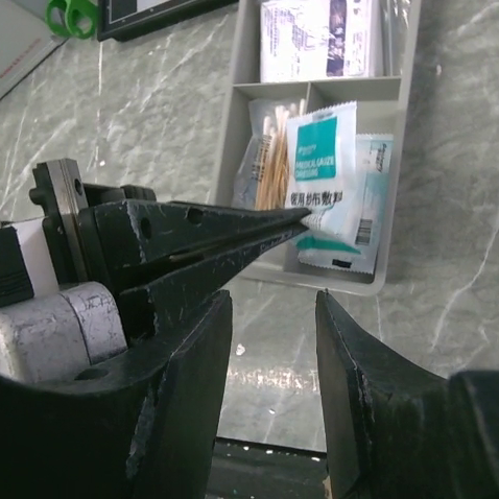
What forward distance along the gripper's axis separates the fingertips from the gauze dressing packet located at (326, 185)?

The gauze dressing packet located at (326, 185): 0.086 m.

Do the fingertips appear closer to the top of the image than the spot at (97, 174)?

No.

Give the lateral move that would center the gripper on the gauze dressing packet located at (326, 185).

My estimate is 0.026 m to the right.

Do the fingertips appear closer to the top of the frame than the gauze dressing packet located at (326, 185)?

No.

